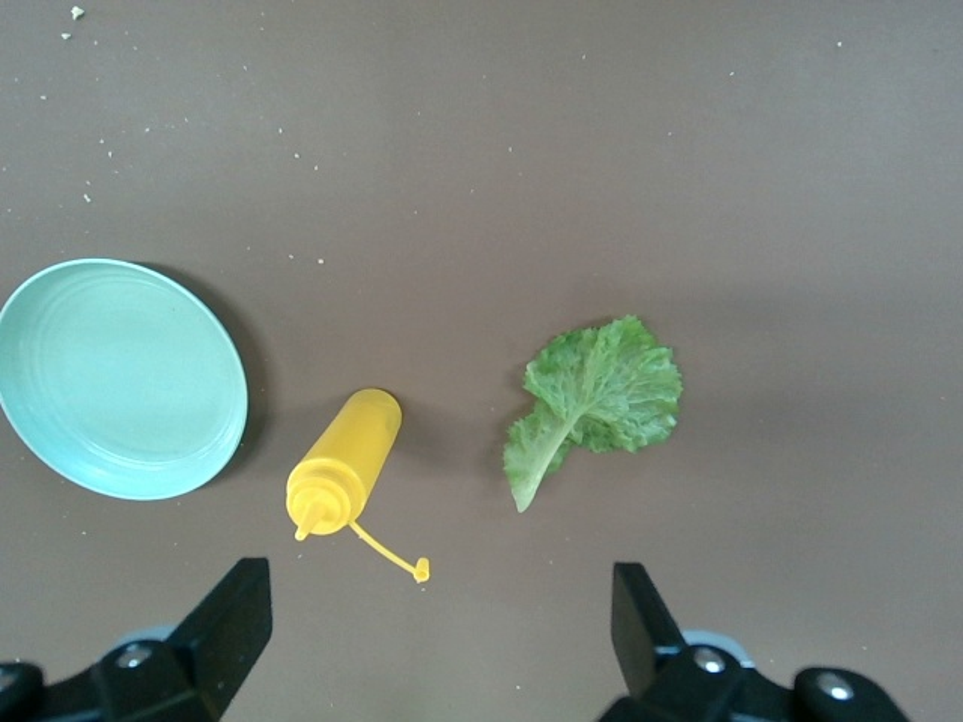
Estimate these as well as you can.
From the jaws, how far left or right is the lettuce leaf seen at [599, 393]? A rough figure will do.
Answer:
10 cm right, approximately.
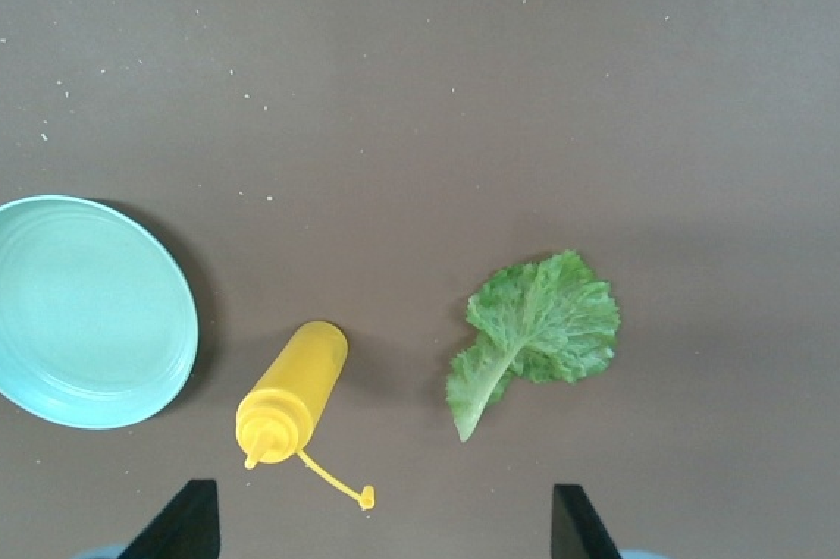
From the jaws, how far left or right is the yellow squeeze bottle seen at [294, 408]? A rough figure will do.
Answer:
7 cm left, approximately.
